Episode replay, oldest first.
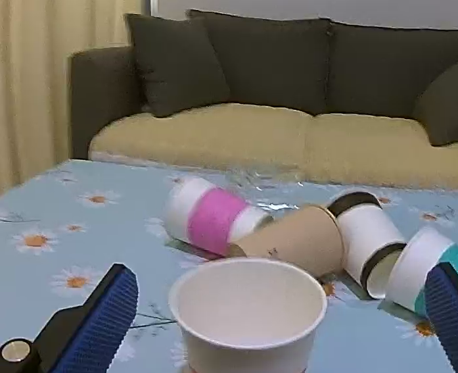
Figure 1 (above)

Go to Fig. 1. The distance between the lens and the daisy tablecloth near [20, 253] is 380 millimetres.
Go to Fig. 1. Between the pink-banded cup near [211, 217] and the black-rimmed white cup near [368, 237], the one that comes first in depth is the black-rimmed white cup.
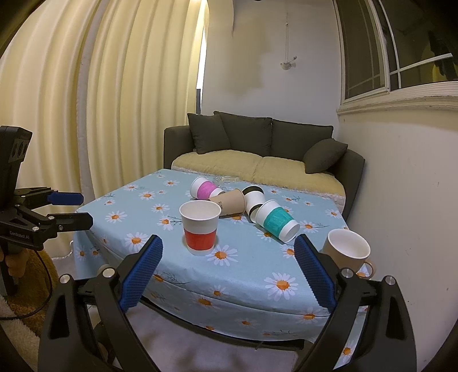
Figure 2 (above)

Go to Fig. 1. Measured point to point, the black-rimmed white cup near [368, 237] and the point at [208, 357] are 204 millimetres apart.
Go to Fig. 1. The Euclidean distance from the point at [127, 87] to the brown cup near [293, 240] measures 926 millimetres.
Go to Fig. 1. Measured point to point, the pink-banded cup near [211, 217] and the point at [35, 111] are 978 millimetres apart.
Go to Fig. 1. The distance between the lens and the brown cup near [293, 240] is 323 millimetres.
